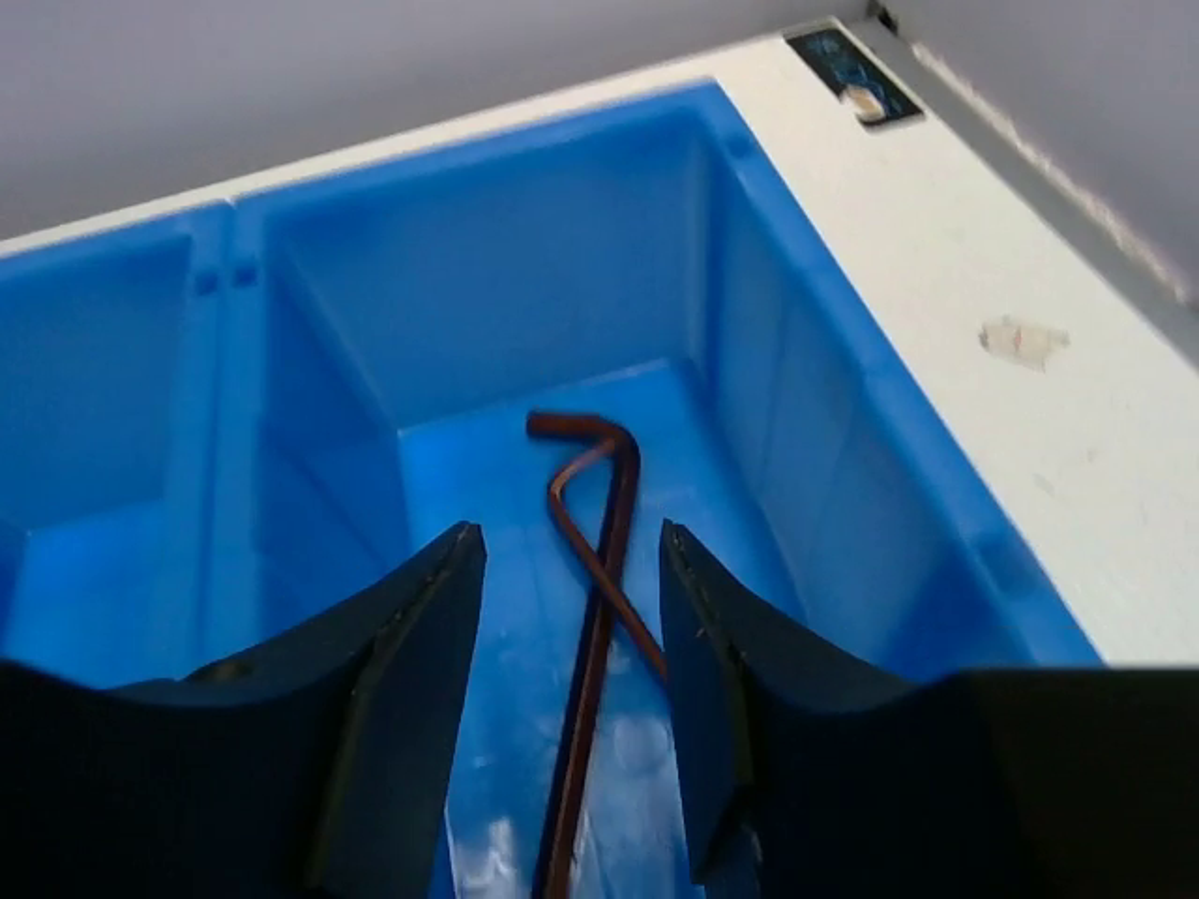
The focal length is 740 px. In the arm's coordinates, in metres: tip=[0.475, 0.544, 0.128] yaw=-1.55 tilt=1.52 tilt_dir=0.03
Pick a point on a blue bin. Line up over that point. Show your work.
Blue bin: pixel (619, 263)
Where the gripper would land: (612, 701)
Error right in the image: about 0.008 m
Error up in the image: about 0.129 m
Image right, in the arm's axes = (cos(yaw), sin(yaw)) = (cos(-1.55), sin(-1.55)) = (0.021, -1.000)
Image up, in the arm's axes = (-sin(yaw), cos(yaw)) = (1.000, 0.021)
Move = error right * image right + error up * image up = 0.008 * (0.021, -1.000) + 0.129 * (1.000, 0.021) = (0.129, -0.005) m
New position = tip + move = (0.475, 0.544) + (0.129, -0.005) = (0.604, 0.539) m
Length of the move = sqrt(0.129^2 + (-0.005)^2) = 0.129 m
Lined up already (within 0.02 m)? 0.129 >= 0.02, so no
